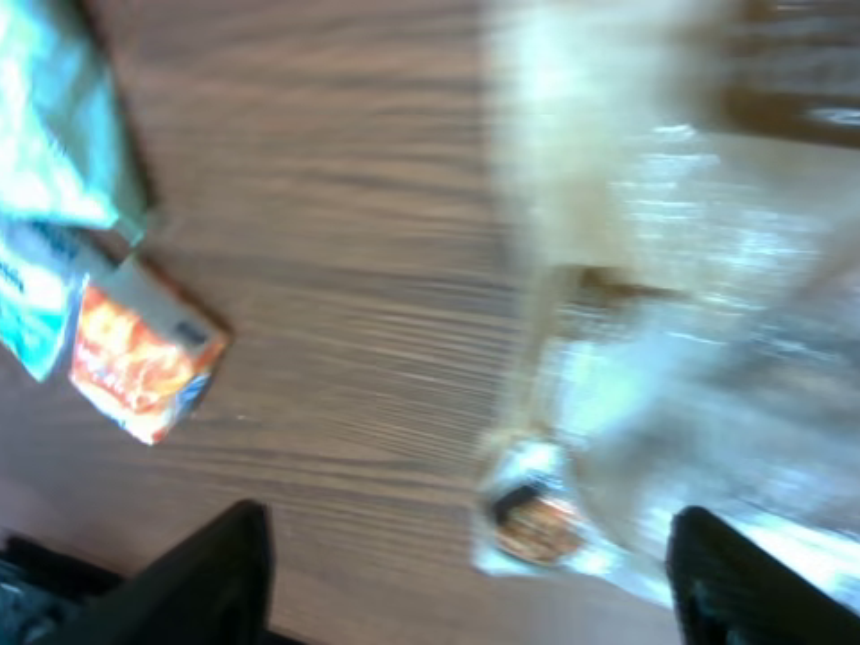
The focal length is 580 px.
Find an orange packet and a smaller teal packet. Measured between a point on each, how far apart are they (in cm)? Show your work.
Orange packet: at (151, 346), depth ≈ 23.6 cm
Smaller teal packet: at (27, 260), depth ≈ 23.6 cm
Difference across the image ≈ 6.2 cm
Depth difference = 23.6 - 23.6 = 0.0 cm
Straight-line distance = √(difference across the image² + depth difference²) = √(6.2² + 0.0²) = 6.2 cm
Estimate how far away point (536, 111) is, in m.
0.151
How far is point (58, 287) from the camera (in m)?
0.237
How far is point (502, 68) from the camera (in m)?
0.153
